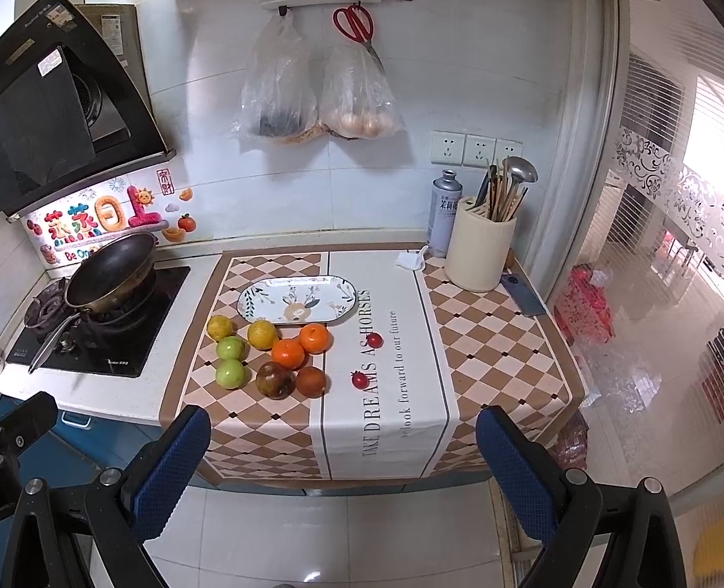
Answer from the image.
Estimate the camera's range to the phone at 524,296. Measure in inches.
Maybe 30.5 inches.
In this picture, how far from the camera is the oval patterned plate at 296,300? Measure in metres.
It's about 0.752 metres away.
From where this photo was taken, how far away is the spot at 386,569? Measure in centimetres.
About 84.4 centimetres.
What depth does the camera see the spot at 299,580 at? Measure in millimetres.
Approximately 796 millimetres.
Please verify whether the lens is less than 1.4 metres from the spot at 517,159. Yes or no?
Yes.
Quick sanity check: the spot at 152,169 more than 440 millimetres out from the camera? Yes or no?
Yes.
